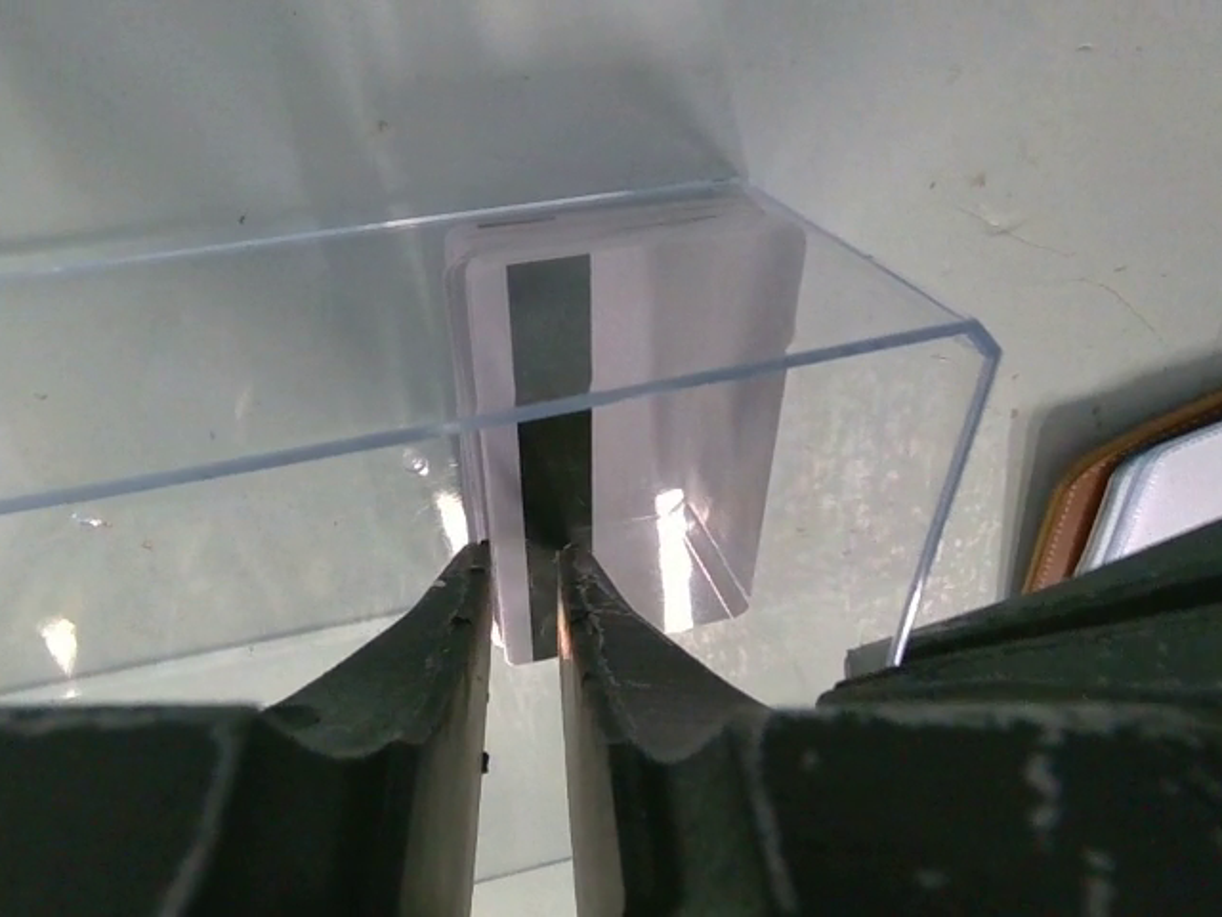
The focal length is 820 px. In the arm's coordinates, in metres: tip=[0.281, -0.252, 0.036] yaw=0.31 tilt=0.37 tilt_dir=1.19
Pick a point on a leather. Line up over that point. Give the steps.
Leather: pixel (1079, 495)
Going straight down, the gripper lands at: (516, 548)
Error right in the picture ≈ 0.146 m
Error up in the picture ≈ -0.022 m (measured in the arm's xy plane; from this camera angle, the point appears above the landing spot)
Picture right, in the arm's axes = (cos(yaw), sin(yaw)) = (cos(0.31), sin(0.31)) = (0.952, 0.305)
Picture up, in the arm's axes = (-sin(yaw), cos(yaw)) = (-0.305, 0.952)
Move = error right · picture right + error up · picture up = 0.146 · (0.952, 0.305) + (-0.022) · (-0.305, 0.952) = (0.146, 0.024) m
Goal = tip + move = (0.281, -0.252) + (0.146, 0.024) = (0.427, -0.228) m
Length of the move = √(0.146² + 0.024²) = 0.148 m
Already lined up (within 0.02 m)? 0.148 ≥ 0.02, so no
